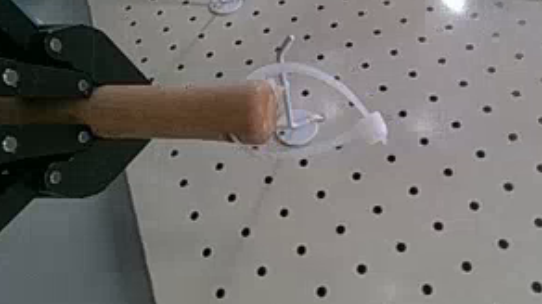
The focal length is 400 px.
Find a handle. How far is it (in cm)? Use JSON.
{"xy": [171, 114], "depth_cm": 10.7}
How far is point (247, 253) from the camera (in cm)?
26.7
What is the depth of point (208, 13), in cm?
40.7
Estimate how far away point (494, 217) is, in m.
0.263
